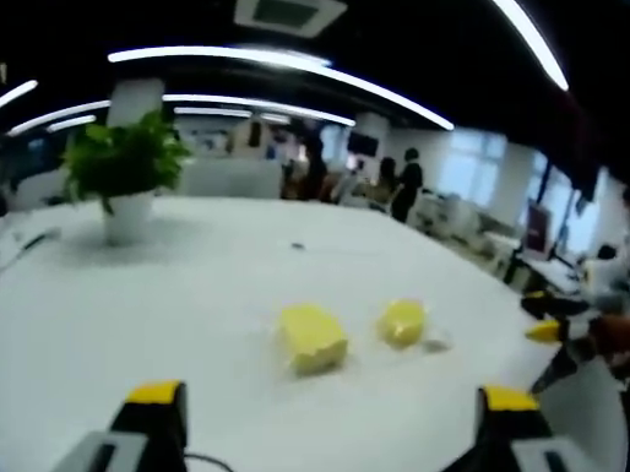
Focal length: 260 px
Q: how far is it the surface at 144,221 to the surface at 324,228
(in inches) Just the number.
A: 23
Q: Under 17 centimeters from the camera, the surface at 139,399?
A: Yes
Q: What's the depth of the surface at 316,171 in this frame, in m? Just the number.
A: 2.33
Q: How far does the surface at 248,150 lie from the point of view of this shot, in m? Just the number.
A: 2.58
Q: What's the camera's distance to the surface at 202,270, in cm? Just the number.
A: 47
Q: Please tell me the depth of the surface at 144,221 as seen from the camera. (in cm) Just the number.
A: 53
